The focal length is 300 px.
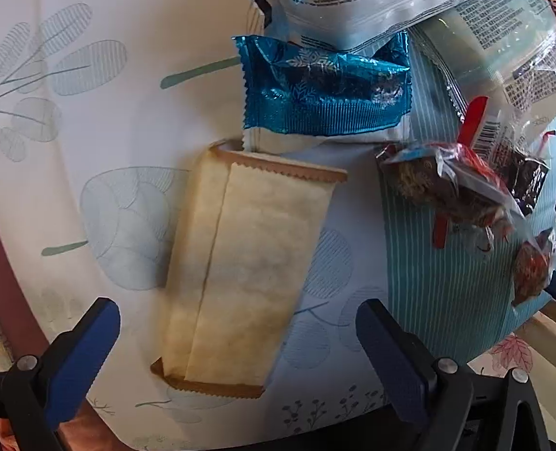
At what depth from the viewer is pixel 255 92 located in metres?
0.102

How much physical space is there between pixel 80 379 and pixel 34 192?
4.21 inches

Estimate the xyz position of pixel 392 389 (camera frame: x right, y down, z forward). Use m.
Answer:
(0.039, 0.052, 0.080)

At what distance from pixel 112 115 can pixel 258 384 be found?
0.156 meters

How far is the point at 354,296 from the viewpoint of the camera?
163mm

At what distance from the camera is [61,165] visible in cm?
11.7

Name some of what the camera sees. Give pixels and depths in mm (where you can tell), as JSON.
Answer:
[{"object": "table", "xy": [121, 123], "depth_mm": 118}, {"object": "blue wrapper", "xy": [326, 92], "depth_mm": 103}, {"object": "tan packet", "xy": [246, 269]}]

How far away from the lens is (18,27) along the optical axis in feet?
0.288

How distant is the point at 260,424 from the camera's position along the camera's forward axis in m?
0.183

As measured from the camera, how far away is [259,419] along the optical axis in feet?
0.593

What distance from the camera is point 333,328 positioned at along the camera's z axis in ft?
0.547

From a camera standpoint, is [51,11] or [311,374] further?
[311,374]

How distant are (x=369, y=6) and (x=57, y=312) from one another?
0.706ft

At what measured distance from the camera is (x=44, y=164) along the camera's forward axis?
0.115 metres

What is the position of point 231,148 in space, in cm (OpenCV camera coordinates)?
(-2.1, -3.5, 13.0)

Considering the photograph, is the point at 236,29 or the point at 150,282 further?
the point at 150,282

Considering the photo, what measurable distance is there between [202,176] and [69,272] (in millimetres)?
96

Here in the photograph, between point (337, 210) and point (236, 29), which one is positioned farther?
point (337, 210)
